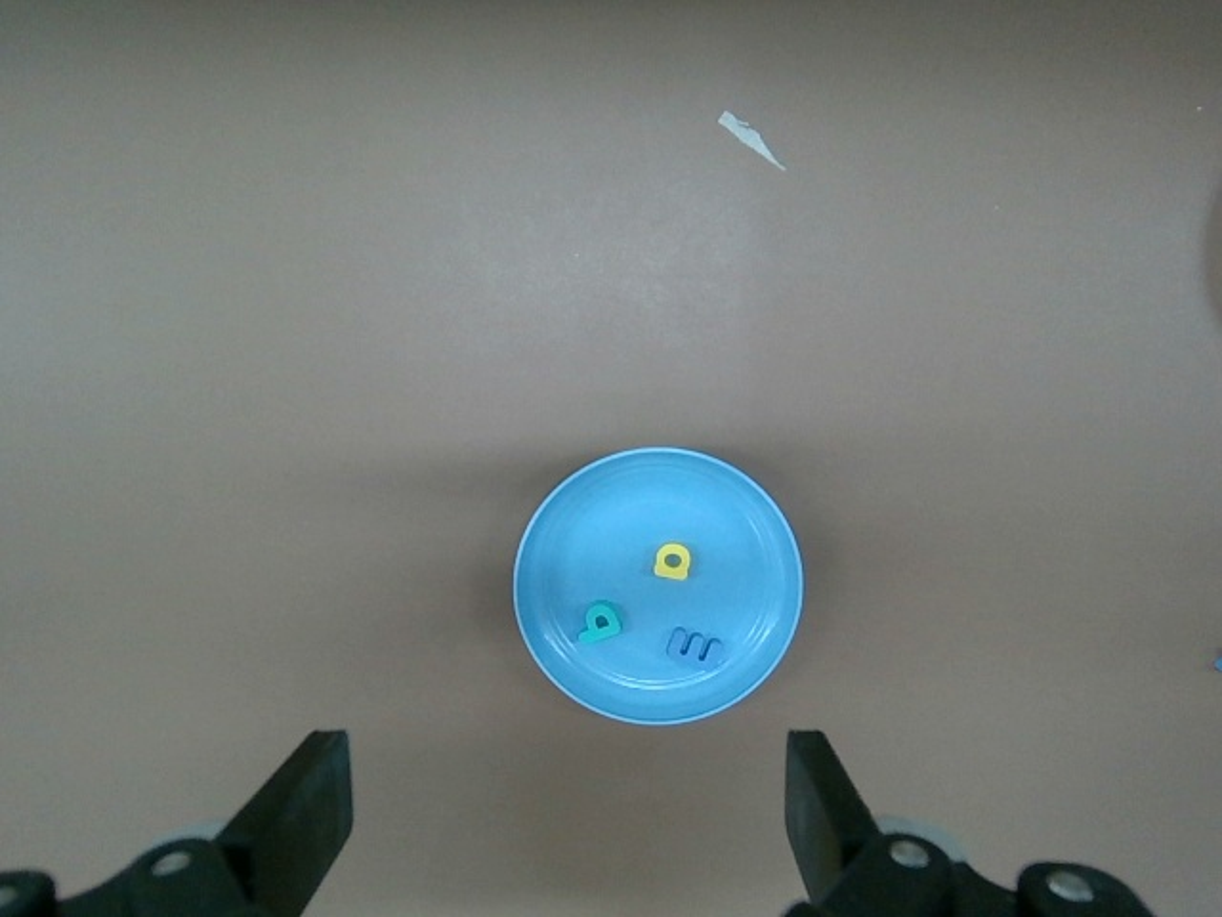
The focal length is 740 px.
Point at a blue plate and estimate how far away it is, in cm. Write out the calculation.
Position in the image: (659, 564)
Endpoints: (514, 585), (800, 585)
Size in pixels = 800 - 514 = 286 px
True size ~ 19.6 cm
Distance = focal length * true size / size in pixels = 740 * 19.6 / 286 = 50.7 cm
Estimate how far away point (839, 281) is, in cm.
49.8
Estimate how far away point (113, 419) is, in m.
0.51
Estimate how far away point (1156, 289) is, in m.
0.50
